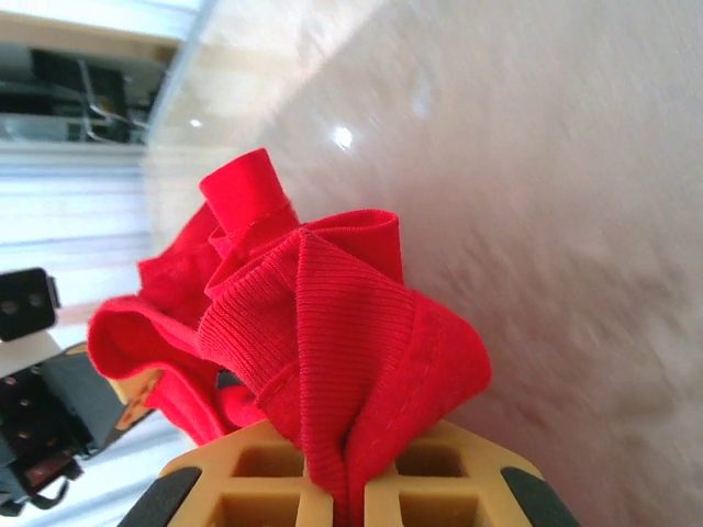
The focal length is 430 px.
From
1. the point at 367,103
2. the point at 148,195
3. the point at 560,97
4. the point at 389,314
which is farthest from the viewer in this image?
the point at 148,195

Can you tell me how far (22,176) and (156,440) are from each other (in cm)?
46.6

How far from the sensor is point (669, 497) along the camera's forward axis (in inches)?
4.26

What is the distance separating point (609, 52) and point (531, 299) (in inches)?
2.77

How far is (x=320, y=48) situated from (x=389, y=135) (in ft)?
0.240

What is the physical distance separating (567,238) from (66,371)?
0.266 meters

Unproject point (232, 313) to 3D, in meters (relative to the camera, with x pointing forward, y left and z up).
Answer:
(0.073, 0.020, -0.009)

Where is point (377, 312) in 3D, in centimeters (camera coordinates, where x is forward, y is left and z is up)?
(7.2, -0.5, -0.9)

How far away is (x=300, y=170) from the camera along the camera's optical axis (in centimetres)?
25.0

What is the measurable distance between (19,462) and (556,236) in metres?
0.290

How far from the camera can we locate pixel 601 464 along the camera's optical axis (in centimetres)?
12.2

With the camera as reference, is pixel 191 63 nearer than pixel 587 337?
No

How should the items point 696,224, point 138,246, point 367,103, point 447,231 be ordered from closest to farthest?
point 696,224 → point 447,231 → point 367,103 → point 138,246

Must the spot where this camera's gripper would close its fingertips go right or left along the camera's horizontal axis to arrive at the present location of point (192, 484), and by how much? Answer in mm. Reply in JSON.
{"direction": "left", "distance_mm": 22}

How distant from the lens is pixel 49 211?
2.175 ft

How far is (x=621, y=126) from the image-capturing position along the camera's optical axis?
0.108m

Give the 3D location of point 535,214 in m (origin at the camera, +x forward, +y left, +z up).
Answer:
(0.130, -0.056, 0.014)

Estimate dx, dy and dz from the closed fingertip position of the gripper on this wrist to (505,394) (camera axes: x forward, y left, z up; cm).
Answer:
(5.3, -5.3, -1.2)

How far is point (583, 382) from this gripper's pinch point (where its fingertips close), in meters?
0.073

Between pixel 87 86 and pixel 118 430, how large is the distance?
11.889ft

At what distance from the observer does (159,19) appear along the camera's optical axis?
50.7cm

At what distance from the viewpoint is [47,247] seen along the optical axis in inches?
25.95

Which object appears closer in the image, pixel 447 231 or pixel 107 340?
pixel 447 231

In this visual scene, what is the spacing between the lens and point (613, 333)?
0.115 meters

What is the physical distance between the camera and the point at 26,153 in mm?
639

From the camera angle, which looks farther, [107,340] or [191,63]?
[191,63]

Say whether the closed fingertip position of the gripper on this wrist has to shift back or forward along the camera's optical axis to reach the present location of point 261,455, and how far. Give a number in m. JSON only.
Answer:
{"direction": "back", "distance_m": 0.022}
